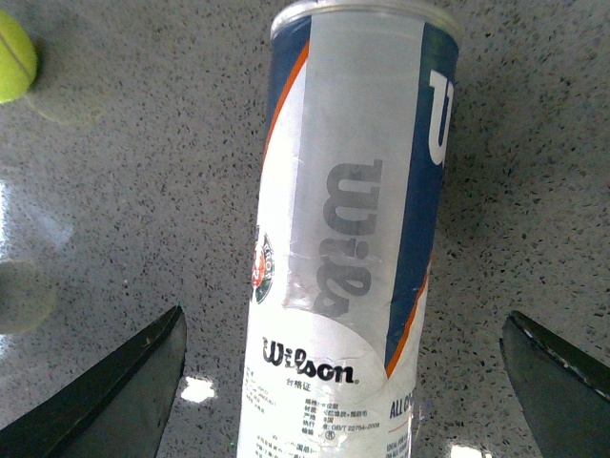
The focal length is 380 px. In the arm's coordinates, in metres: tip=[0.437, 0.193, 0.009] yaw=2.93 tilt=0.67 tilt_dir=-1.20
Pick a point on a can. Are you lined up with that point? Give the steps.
Can: at (347, 239)
Going straight down, the gripper lands at: (357, 306)
Error right in the image ≈ -0.002 m
Error up in the image ≈ 0.021 m
Image right, in the arm's axes = (cos(yaw), sin(yaw)) = (cos(2.93), sin(2.93)) = (-0.978, 0.210)
Image up, in the arm's axes = (-sin(yaw), cos(yaw)) = (-0.210, -0.978)
Move = error right × image right + error up × image up = -0.002 × (-0.978, 0.210) + 0.021 × (-0.210, -0.978) = (-0.002, -0.021) m
Target = tip + move = (0.437, 0.193) + (-0.002, -0.021) = (0.435, 0.172) m
Distance to move = √((-0.002)² + (-0.021)²) = 0.021 m
Lined up (within 0.02 m)? 0.021 ≥ 0.02, so no
